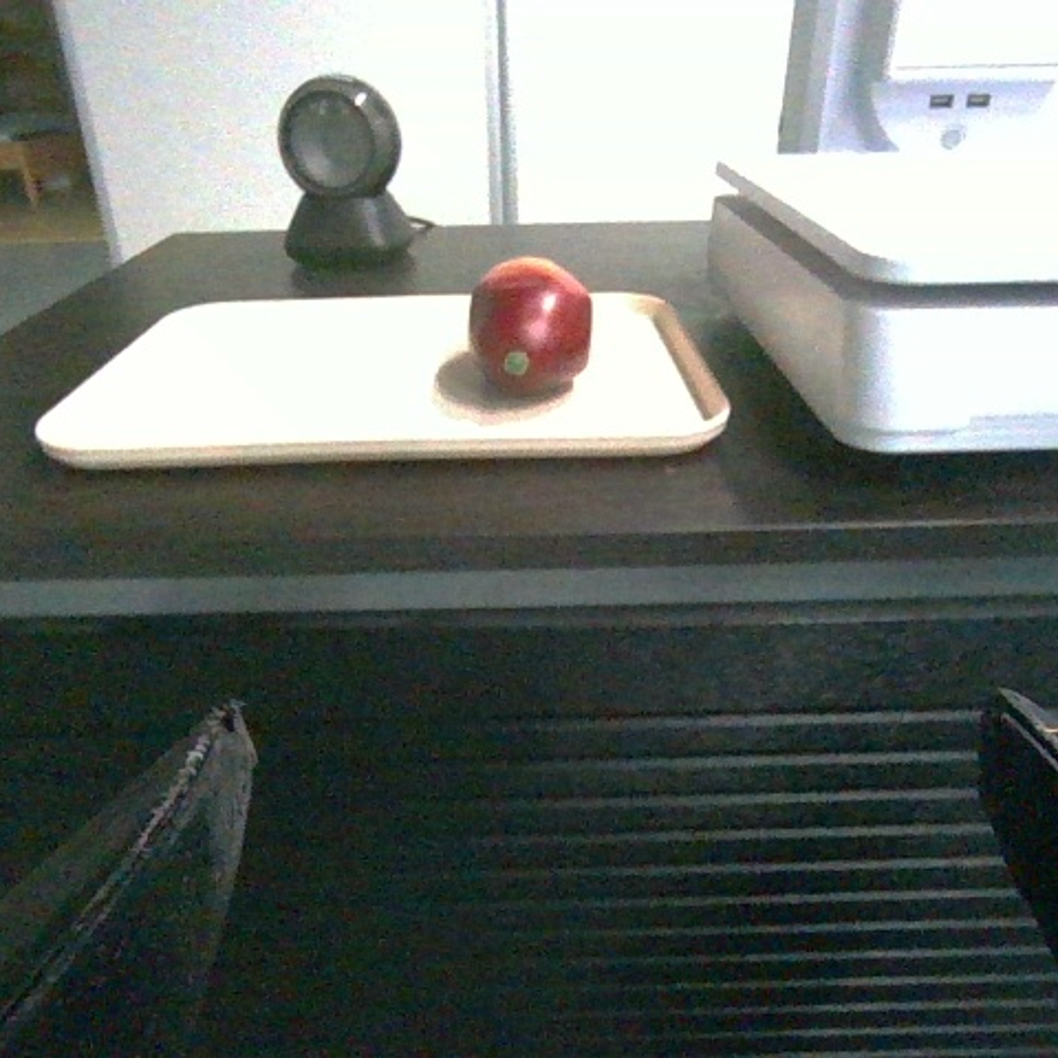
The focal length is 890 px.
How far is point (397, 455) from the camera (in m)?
0.374
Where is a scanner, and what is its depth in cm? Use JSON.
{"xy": [344, 164], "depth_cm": 67.9}
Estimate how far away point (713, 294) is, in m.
0.587
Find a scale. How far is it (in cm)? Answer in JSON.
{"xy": [973, 331], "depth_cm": 30.8}
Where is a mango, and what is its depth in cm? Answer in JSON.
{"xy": [530, 327], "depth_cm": 39.9}
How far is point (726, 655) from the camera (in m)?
0.341
